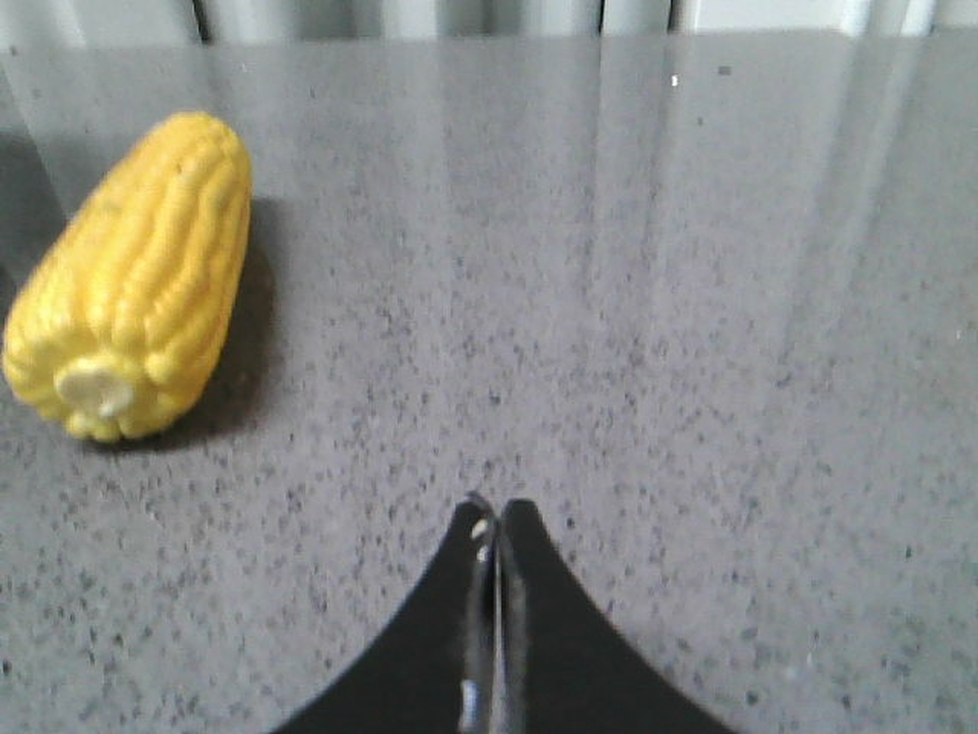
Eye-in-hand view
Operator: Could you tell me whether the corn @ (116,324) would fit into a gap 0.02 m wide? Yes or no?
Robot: no
